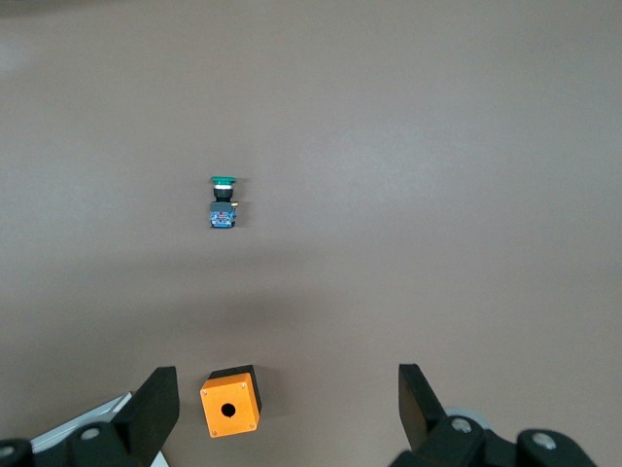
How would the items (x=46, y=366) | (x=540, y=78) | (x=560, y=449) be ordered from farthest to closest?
(x=46, y=366)
(x=540, y=78)
(x=560, y=449)

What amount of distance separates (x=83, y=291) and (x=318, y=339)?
1.292 ft

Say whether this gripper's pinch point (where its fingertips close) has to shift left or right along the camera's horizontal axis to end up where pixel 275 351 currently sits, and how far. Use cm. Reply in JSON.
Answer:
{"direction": "left", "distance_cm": 5.1}

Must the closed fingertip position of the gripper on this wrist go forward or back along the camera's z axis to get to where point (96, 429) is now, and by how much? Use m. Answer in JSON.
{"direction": "back", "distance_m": 0.059}

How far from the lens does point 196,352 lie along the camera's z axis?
0.618m

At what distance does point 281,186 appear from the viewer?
592 millimetres

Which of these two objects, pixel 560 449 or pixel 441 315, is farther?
pixel 441 315

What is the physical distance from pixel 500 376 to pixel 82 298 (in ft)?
2.290

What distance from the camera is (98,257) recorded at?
23.92 inches

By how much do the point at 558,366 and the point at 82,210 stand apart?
2.668 feet

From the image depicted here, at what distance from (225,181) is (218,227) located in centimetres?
7.2

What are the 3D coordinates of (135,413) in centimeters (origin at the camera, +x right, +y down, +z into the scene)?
(-5.5, 5.5, 11.5)

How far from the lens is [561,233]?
0.589 metres

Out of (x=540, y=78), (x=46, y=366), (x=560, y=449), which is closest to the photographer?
(x=560, y=449)

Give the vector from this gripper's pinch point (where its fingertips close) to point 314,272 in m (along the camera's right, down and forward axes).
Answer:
(0.012, 0.001, 0.439)

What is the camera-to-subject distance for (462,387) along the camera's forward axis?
2.017 ft

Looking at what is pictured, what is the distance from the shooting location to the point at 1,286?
2.013 ft

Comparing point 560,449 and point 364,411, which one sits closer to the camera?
point 560,449

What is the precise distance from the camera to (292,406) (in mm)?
623

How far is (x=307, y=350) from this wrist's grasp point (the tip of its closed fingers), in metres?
0.469

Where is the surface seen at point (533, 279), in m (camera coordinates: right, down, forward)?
(0.351, 0.071, 0.597)

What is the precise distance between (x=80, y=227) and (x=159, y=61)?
0.959 feet

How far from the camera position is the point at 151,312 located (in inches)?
24.17

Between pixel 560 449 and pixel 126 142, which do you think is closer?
pixel 560 449

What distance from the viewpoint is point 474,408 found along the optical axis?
0.617m

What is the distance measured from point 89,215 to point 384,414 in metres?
0.581

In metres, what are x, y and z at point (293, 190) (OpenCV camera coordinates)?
(-0.032, -0.070, 0.592)
